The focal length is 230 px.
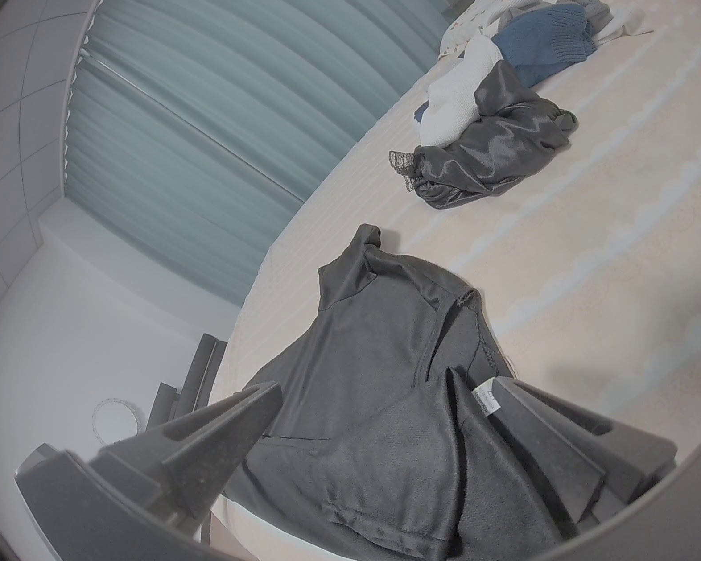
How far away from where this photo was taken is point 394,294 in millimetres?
256

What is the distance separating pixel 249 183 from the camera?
155.3cm

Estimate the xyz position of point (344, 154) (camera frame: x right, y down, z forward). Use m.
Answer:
(-0.054, -0.820, 1.398)

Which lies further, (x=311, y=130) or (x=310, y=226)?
(x=311, y=130)

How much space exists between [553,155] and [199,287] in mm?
2965

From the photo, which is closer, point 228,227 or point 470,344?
point 470,344

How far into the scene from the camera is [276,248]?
4.308 feet

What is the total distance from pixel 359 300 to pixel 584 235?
0.831ft

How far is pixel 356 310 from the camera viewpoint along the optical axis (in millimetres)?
301

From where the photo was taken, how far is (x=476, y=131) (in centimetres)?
19.6

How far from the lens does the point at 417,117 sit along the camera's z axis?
1.010 feet

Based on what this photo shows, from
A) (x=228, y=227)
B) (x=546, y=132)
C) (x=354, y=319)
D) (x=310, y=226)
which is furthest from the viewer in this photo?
(x=228, y=227)

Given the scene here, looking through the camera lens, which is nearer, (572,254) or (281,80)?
(572,254)

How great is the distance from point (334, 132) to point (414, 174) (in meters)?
1.30

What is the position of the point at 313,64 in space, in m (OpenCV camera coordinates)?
(-0.251, -1.222, 1.014)

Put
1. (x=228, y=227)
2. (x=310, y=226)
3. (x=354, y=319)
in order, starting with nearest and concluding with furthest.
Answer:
1. (x=354, y=319)
2. (x=310, y=226)
3. (x=228, y=227)

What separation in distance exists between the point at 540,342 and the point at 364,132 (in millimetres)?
1525

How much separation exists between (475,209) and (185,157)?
6.454 ft

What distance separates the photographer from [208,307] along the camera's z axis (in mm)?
2392

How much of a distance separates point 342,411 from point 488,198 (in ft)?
0.90

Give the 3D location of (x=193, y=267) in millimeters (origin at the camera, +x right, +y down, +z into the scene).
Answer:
(-1637, -120, 2192)

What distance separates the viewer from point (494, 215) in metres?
0.19

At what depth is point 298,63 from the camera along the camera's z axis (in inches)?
39.58
